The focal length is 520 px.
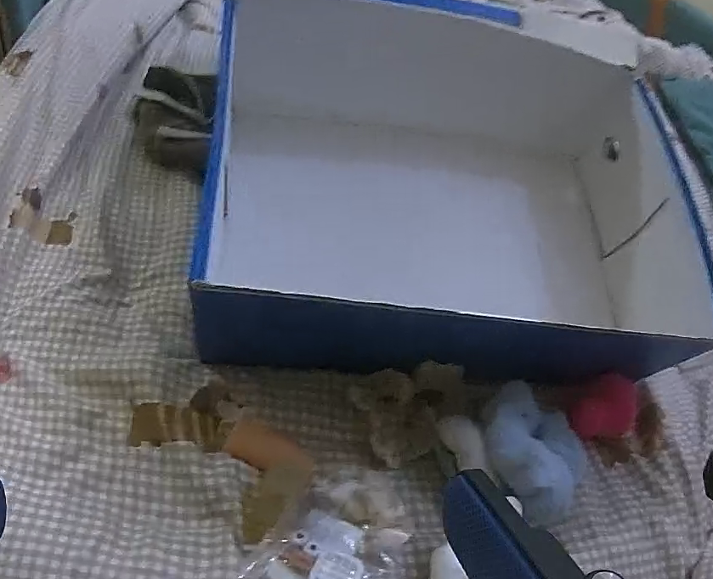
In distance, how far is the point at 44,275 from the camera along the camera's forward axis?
324 mm

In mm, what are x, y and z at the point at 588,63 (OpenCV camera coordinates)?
(201, -182, 375)

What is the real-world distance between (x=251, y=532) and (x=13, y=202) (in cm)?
31.4

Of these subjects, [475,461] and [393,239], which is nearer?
[475,461]

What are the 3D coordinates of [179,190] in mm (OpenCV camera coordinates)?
(-143, -83, 409)

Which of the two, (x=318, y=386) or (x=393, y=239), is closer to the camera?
(x=318, y=386)

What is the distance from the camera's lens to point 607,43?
1.354 ft

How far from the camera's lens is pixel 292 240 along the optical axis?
375 millimetres

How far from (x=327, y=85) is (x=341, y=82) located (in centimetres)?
1.1

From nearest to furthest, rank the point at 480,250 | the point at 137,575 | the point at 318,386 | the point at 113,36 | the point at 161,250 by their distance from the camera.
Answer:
the point at 137,575, the point at 318,386, the point at 161,250, the point at 480,250, the point at 113,36

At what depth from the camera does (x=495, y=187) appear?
0.440m

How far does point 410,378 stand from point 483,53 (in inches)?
9.86

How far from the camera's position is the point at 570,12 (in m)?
1.031

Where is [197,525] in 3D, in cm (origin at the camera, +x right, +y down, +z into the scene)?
(-7.7, 12.1, 24.0)

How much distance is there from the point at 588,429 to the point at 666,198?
0.183 meters

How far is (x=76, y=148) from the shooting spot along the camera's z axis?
15.77 inches

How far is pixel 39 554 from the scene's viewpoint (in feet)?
0.627

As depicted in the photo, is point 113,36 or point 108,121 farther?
point 113,36

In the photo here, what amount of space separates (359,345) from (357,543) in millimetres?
104

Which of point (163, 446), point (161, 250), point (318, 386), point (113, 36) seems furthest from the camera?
point (113, 36)

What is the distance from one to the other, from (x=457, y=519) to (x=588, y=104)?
41.8cm

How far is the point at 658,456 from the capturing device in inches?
12.50

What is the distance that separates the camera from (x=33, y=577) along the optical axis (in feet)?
0.598
